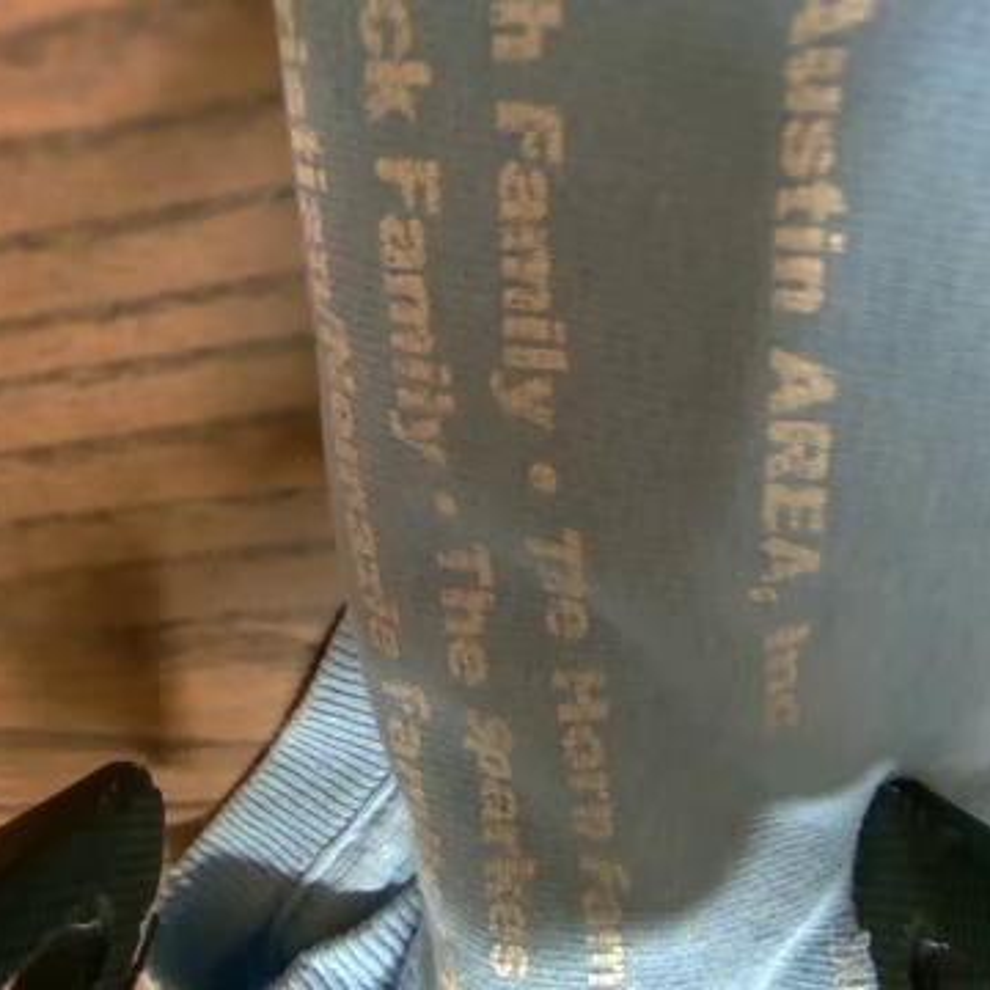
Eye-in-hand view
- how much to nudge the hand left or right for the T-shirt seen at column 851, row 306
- 3 centimetres right
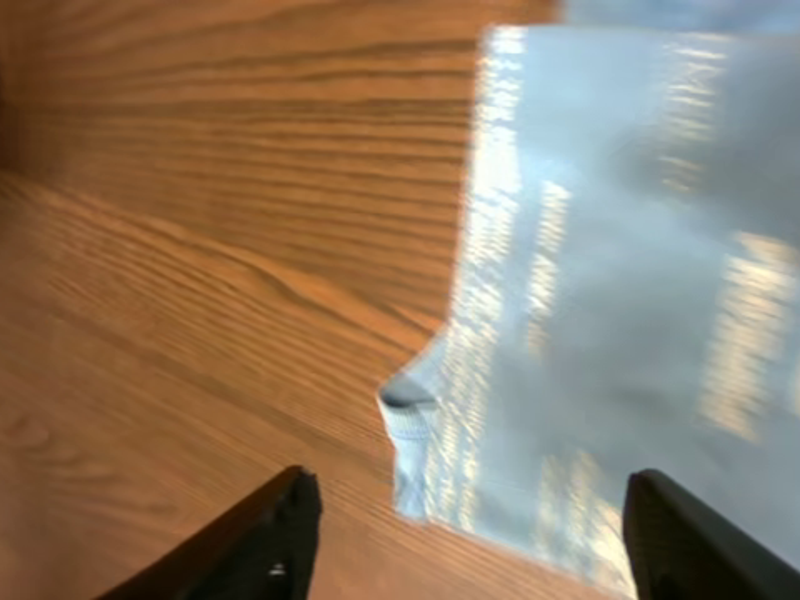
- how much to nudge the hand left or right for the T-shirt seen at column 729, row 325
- 8 centimetres right
